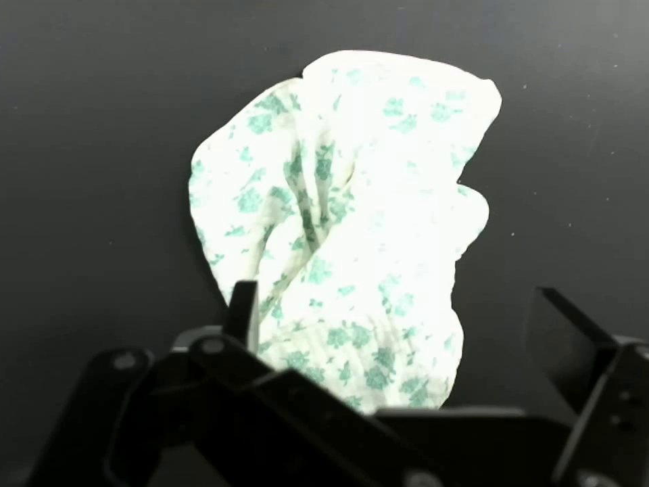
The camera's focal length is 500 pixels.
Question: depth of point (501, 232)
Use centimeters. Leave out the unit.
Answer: 33.8

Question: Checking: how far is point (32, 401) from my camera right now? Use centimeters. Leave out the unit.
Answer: 26.6

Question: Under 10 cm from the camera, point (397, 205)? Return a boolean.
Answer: False

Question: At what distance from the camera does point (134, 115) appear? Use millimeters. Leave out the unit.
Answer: 252

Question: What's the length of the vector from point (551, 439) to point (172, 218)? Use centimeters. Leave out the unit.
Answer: 22.1

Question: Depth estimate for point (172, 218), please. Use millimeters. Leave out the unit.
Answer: 268

